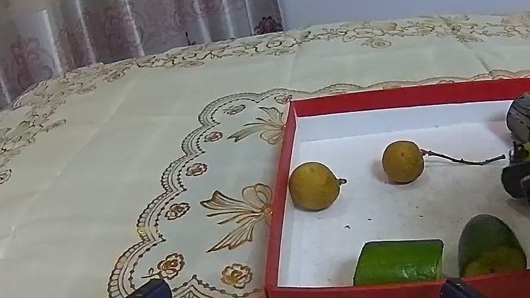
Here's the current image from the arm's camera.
Q: Ignore everything else; how wide is the small round fruit at x=403, y=162, in cm? Format: JSON
A: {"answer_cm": 2.6}
Q: Say the depth of the small round fruit at x=403, y=162. I need it in cm. Format: JSON
A: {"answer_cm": 26.9}
